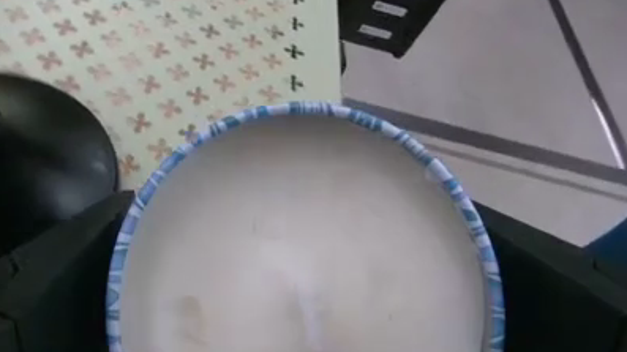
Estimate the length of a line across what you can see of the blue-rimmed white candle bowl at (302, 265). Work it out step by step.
Real span ≈ 6.1 cm
Opposite edges: (114, 255), (493, 255)
Span in the image = 493 - 114 = 379 px
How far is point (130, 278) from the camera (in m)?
0.09
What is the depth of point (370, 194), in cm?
9.0
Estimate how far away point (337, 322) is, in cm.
9.0
